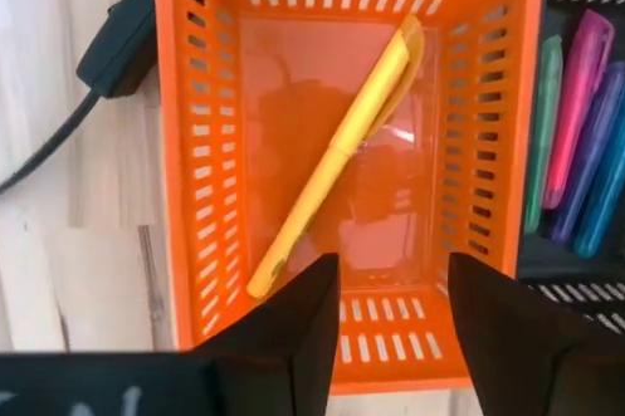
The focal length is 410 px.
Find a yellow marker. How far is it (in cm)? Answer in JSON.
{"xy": [338, 152], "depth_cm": 16.8}
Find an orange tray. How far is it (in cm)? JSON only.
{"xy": [195, 162], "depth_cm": 13.0}
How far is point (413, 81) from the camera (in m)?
0.175
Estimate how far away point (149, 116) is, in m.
0.170
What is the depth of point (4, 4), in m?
0.157
